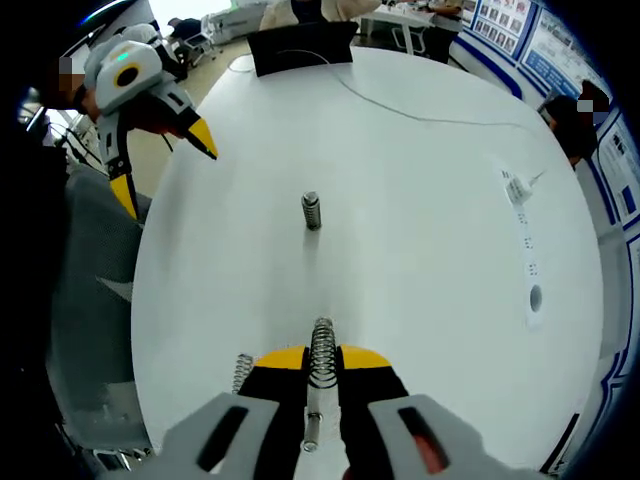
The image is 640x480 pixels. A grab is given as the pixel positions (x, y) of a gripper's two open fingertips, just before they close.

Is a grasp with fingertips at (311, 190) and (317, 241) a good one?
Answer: Yes

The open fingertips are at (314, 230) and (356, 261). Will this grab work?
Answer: No

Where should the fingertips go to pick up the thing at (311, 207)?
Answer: [[294, 201], [333, 227]]

